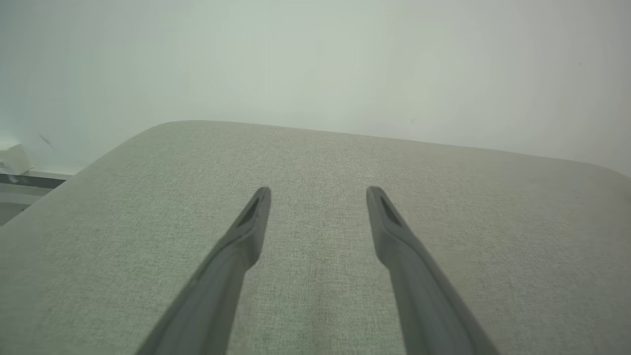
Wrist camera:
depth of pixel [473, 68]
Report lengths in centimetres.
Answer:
56.4 cm.
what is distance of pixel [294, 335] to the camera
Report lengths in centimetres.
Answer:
17.0 cm.
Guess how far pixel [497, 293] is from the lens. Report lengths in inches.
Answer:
8.1 in.
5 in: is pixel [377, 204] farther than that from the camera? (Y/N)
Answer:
N.
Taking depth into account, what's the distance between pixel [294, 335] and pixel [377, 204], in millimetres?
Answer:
131 mm.
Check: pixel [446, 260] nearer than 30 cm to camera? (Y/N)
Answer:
Y.
